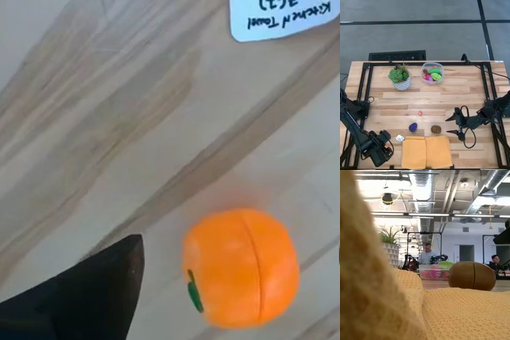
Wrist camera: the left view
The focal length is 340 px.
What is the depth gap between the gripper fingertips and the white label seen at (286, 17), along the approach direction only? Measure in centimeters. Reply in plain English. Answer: The along-axis distance from the fingertips to the white label seen at (286, 17) works out to 7.0 cm.
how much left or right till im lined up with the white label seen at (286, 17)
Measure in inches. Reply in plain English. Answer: The lateral move that lines the hand up with the white label seen at (286, 17) is 0.9 in right.
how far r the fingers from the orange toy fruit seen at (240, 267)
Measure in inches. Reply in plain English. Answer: The orange toy fruit seen at (240, 267) lies roughly 1.0 in from the fingertips.
